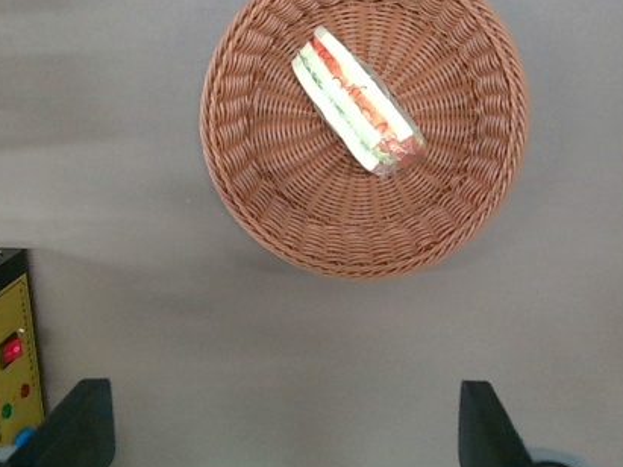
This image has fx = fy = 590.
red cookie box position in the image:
no red cookie box in this image
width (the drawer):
no drawer in view
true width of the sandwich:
5.2 cm
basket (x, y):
[264, 184]
